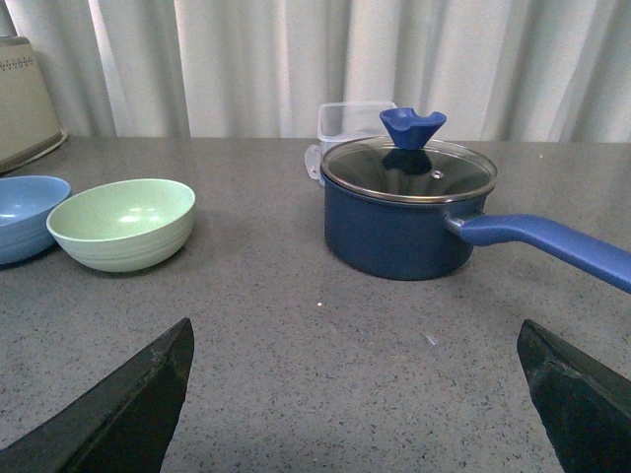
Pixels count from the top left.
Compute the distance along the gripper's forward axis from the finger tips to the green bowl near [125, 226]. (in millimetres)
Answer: Approximately 315mm.
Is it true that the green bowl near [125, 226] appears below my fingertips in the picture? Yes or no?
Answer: No.
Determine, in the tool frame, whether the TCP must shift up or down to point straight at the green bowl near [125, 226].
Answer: Down.
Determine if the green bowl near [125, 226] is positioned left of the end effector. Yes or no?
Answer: Yes.
